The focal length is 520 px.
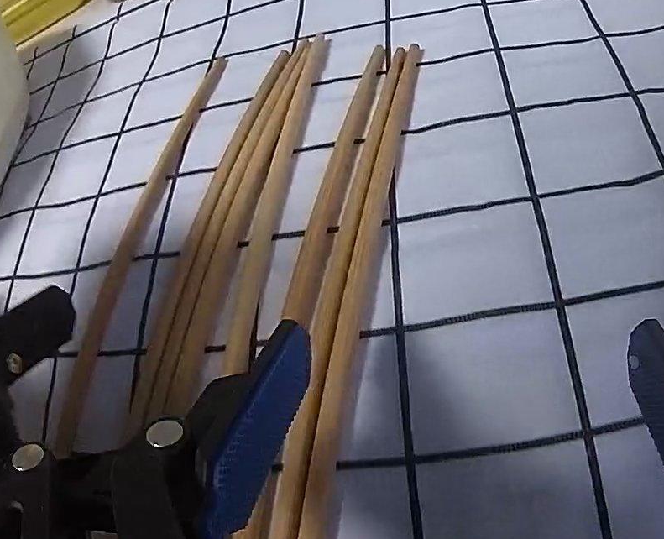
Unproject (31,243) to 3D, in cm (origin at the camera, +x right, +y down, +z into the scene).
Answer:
(-15.3, -0.7, 22.8)

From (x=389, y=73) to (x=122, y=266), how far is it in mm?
135

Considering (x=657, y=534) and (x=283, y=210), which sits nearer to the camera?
(x=657, y=534)

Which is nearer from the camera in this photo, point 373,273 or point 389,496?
point 389,496

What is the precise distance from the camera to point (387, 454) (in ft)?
0.44

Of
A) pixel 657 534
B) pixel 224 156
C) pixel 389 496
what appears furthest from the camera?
pixel 224 156

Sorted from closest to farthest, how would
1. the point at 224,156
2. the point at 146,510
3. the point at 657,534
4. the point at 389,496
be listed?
the point at 146,510 → the point at 657,534 → the point at 389,496 → the point at 224,156

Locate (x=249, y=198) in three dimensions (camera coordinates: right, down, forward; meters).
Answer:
(-0.031, -0.026, 0.191)

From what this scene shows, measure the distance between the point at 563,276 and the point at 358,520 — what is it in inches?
3.59

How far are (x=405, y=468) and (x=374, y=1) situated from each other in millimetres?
215

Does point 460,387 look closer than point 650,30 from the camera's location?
Yes

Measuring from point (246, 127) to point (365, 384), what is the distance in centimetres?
12.2

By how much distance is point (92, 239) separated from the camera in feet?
0.70

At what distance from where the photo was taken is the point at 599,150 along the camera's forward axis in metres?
0.15

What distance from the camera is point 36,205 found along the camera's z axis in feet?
0.79

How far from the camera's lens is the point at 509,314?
0.462 ft

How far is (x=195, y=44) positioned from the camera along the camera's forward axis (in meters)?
0.27

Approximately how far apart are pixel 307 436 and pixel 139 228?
0.11 m

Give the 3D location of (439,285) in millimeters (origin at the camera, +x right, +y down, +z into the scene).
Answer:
(32, 5, 153)

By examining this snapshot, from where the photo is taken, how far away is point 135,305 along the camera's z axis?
0.613ft

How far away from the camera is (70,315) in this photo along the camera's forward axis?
157mm

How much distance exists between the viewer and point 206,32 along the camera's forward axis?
26.9 centimetres
